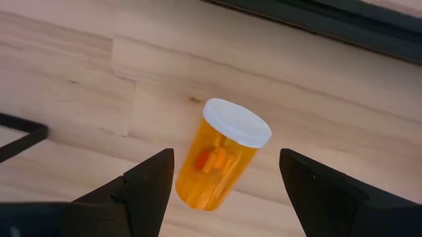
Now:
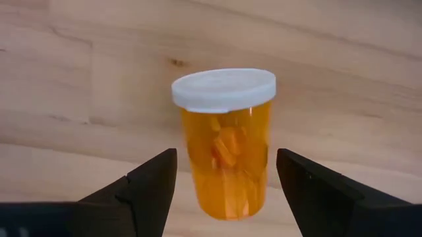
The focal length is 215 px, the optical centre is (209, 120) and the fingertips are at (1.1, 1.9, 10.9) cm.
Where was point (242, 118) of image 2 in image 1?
[234, 148]
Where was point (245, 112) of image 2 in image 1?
[238, 145]
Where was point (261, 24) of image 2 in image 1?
[260, 78]
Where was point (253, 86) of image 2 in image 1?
[254, 133]
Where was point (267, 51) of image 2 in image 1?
[263, 97]
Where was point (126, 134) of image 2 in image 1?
[151, 147]
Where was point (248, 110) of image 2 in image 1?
[240, 146]
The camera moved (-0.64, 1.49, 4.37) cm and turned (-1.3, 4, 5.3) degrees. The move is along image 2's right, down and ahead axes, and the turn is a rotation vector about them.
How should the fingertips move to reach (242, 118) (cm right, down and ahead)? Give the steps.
Match in image 1: (234, 148)
Lens distortion: small
Corrected for the turn = (234, 148) rotated by (1.3, -4, -5.3) degrees = (221, 141)
Shift in y = 141 − 118 = 23 px
Pixels from centre = 141 − 120 = 21 px
Depth = (focal length × move down − pixels from centre × move ahead) / shift = (215 × 1.49 − 21 × 4.37) / 23 = (320.35 − 91.77) / 23 = 228.58 / 23 = 9.9 cm
Right of the camera = (x − centre x) × depth / focal length = (242 − 209) × 9.9 / 215 = 1.5 cm
Down from the camera = (y − centre y) × depth / focal length = (118 − 120) × 9.9 / 215 = -0.1 cm
From the fingertips = (right, down, depth) − fingertips = (1.5, -0.1, 9.9) − (1.1, 1.9, 10.9) = (0.4, -2.0, -1.0) cm
If I closed now, would that point be between the fingertips? no
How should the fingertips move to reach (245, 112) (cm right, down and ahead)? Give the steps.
Match in image 1: (238, 145)
Lens distortion: small
Corrected for the turn = (238, 145) rotated by (1.3, -4, -5.3) degrees = (225, 138)
Shift in y = 138 − 112 = 26 px
Pixels from centre = 138 − 120 = 18 px
Depth = (focal length × move down − pixels from centre × move ahead) / shift = (215 × 1.49 − 18 × 4.37) / 26 = (320.35 − 78.66) / 26 = 241.69 / 26 = 9.3 cm
Right of the camera = (x − centre x) × depth / focal length = (245 − 209) × 9.3 / 215 = 1.6 cm
Down from the camera = (y − centre y) × depth / focal length = (112 − 120) × 9.3 / 215 = -0.3 cm
From the fingertips = (right, down, depth) − fingertips = (1.6, -0.3, 9.3) − (1.1, 1.9, 10.9) = (0.5, -2.2, -1.6) cm
If I closed now, would that point be between the fingertips? no
